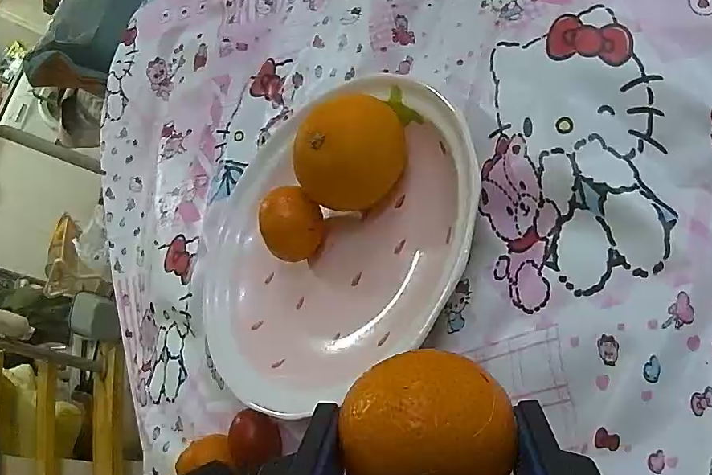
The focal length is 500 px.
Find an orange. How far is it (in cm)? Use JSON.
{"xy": [427, 424], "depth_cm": 10.0}
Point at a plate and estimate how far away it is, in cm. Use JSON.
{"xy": [293, 333], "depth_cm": 28.0}
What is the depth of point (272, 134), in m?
0.31
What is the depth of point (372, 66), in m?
0.29
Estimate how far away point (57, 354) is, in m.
1.20
